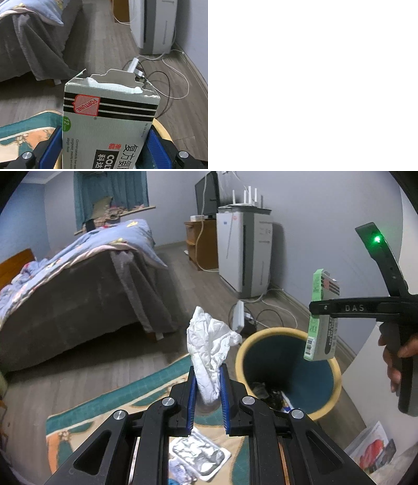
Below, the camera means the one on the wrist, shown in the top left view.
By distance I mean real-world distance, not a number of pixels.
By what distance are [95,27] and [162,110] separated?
3.576ft

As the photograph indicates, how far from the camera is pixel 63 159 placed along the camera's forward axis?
106 millimetres

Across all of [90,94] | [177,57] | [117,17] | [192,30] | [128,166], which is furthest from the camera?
[117,17]

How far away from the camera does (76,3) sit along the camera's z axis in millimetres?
1369

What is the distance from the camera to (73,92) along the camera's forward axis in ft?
0.29

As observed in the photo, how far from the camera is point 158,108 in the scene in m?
0.60

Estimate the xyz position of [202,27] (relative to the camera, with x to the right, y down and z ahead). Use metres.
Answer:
(0.497, -0.299, 0.515)

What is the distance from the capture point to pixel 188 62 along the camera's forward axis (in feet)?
2.35

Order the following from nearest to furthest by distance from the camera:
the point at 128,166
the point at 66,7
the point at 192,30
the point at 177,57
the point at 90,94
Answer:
1. the point at 90,94
2. the point at 128,166
3. the point at 192,30
4. the point at 177,57
5. the point at 66,7

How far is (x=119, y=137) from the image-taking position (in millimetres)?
100

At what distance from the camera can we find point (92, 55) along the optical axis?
956 mm

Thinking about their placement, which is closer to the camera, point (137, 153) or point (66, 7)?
point (137, 153)

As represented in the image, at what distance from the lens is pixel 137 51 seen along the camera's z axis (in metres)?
0.92

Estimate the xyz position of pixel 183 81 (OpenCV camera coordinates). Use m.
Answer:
(0.456, -0.022, 0.688)

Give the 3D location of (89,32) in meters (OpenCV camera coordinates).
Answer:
(-0.142, -0.503, 1.247)

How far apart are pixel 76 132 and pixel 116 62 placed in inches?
31.41

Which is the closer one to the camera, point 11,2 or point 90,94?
point 90,94

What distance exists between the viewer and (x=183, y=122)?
1.723ft

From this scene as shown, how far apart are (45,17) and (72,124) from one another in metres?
0.64

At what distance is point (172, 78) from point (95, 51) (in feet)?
1.85

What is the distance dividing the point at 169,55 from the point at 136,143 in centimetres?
90.6

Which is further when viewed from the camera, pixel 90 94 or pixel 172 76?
pixel 172 76

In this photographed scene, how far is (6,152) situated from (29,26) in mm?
509
